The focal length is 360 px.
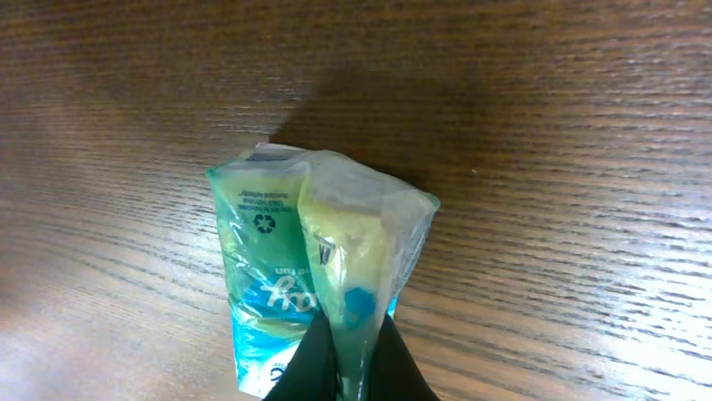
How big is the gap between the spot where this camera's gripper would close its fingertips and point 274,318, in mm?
21

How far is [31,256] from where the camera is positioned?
197 mm

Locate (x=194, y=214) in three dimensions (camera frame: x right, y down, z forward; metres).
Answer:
(-0.055, 0.005, 0.124)

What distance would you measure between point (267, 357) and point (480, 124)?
3.26 inches

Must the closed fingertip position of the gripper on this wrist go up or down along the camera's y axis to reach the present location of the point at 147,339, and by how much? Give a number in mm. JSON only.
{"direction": "down", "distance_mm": 36}

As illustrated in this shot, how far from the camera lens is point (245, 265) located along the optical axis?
0.092 m

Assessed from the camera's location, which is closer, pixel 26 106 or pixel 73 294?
pixel 26 106

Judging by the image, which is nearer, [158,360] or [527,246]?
[527,246]

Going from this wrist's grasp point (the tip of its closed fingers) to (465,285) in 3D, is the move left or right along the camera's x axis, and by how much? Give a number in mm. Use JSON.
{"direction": "right", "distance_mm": 29}

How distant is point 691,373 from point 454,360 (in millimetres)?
52

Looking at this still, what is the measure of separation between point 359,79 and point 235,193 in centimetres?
3.9

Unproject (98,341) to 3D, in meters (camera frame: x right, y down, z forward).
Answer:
(-0.148, 0.083, 0.209)

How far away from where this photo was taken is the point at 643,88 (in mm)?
61

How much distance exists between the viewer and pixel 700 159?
6.2cm

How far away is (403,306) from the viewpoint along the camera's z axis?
0.338 feet

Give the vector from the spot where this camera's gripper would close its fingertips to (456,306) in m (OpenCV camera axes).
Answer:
(0.028, -0.006, 0.001)

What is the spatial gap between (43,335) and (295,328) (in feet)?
0.821

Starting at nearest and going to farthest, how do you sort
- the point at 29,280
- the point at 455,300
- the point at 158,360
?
the point at 455,300, the point at 158,360, the point at 29,280

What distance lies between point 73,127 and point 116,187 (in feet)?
0.085

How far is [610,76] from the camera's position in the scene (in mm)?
62

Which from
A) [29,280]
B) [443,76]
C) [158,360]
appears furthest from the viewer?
[29,280]

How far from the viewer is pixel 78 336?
0.714ft

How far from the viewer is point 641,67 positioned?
2.37 inches

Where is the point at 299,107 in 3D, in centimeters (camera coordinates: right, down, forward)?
(-1.3, -2.3, 9.0)

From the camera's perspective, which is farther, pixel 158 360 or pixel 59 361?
pixel 59 361

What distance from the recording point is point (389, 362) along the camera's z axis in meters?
0.067
